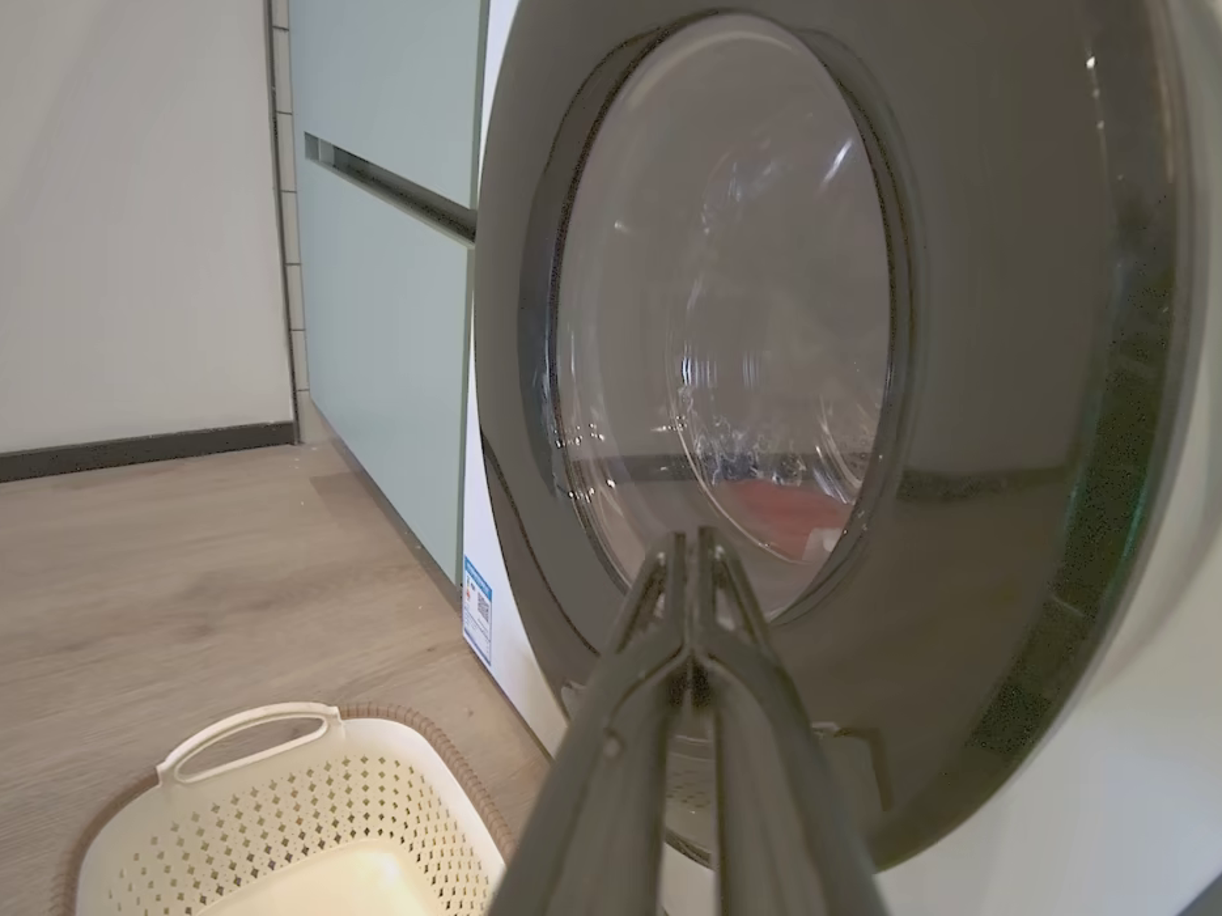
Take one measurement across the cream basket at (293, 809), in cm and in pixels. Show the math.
Physical size: about 24.3 cm
Opposite edges: (107, 809), (493, 809)
Size in pixels = 493 - 107 = 386 px
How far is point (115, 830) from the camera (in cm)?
38.3
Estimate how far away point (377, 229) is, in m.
0.728
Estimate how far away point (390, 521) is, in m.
0.995
